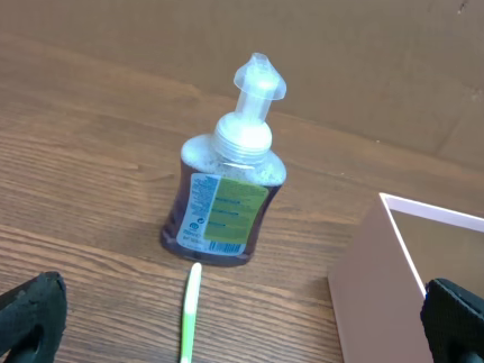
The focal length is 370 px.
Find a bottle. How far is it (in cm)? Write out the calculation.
Location: (231, 166)
Endpoints: (187, 141), (283, 181)
Apparent span = sqrt((283 - 187)**2 + (181 - 141)**2) = 104 px
Actual span ~ 7.7 cm
Depth = focal length * actual span / apparent span = 370 * 7.7 / 104 = 27.4 cm
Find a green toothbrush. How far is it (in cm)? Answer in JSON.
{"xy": [194, 277], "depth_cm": 28.4}
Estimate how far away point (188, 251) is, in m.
0.301
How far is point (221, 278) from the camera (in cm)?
30.2
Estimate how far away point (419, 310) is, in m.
0.200
